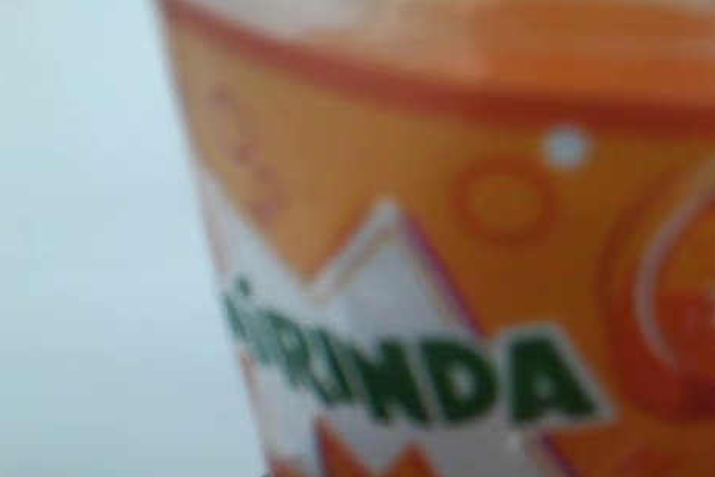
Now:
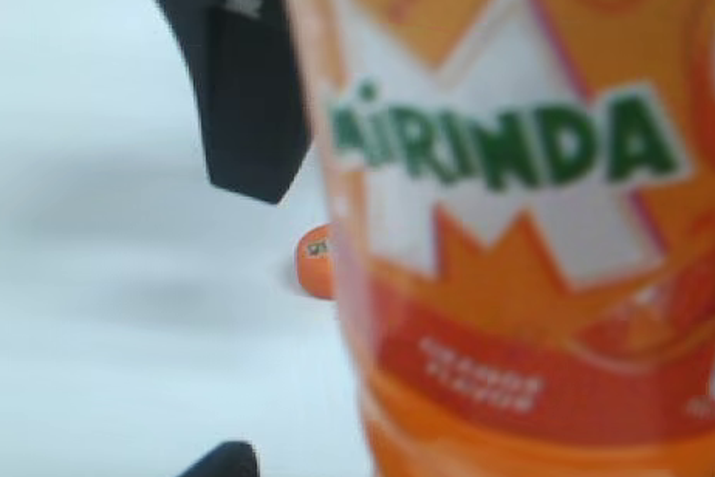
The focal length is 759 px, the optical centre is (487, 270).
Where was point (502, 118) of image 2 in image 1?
[382, 346]
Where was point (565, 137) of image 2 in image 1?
[458, 374]
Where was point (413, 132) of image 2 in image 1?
[290, 341]
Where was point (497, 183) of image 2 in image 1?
[381, 413]
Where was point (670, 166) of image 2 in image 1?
[588, 409]
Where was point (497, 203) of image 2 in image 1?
[383, 434]
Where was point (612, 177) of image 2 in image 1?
[516, 419]
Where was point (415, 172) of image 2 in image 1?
[295, 382]
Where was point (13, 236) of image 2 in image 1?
out of view
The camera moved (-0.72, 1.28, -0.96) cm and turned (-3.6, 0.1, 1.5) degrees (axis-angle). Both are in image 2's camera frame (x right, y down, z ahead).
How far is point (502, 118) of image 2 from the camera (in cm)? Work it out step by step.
Match in image 1: (382, 346)
Lens distortion: small
Corrected for the turn = (382, 346) rotated by (3.6, -0.1, -1.5) degrees = (383, 301)
Disparity in y = 301 - 118 = 183 px
Pixels from centre = 301 - 270 = 31 px
Depth = (focal length · move down - pixels from centre · move ahead) / disparity = (759 · 1.28 - 31 · (-0.96)) / 183 = (971.52 - (-29.76)) / 183 = 1001.28 / 183 = 5.5 cm
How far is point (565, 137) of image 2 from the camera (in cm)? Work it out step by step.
Match in image 1: (458, 374)
Lens distortion: small
Corrected for the turn = (458, 374) rotated by (3.6, -0.1, -1.5) degrees = (459, 327)
Disparity in y = 327 - 137 = 190 px
Pixels from centre = 327 - 270 = 57 px
Depth = (focal length · move down - pixels from centre · move ahead) / disparity = (759 · 1.28 - 57 · (-0.96)) / 190 = (971.52 - (-54.72)) / 190 = 1026.24 / 190 = 5.4 cm
